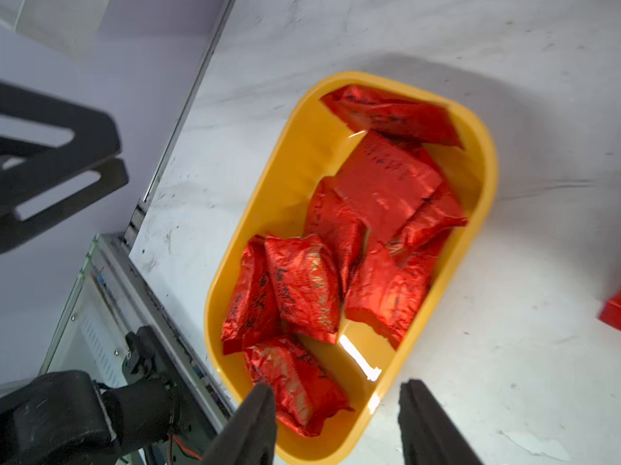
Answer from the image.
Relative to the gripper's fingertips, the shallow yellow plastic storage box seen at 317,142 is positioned 0.7 inches left, 1.1 inches up and 8.3 inches forward.
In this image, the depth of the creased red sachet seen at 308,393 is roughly 8.9 inches.
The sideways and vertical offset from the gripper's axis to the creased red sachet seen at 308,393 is 0.8 inches left and 4.6 inches down.
